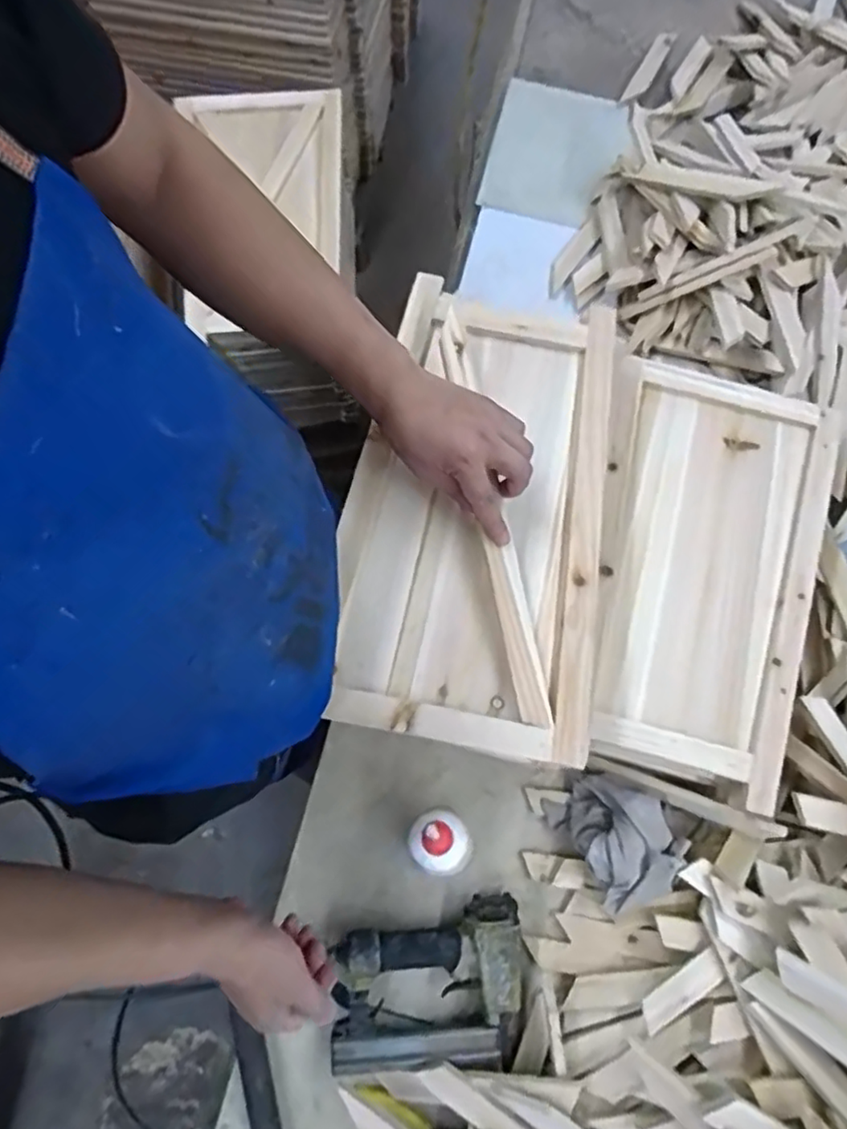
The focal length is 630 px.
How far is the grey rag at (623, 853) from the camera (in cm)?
65.3
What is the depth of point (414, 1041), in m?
0.59
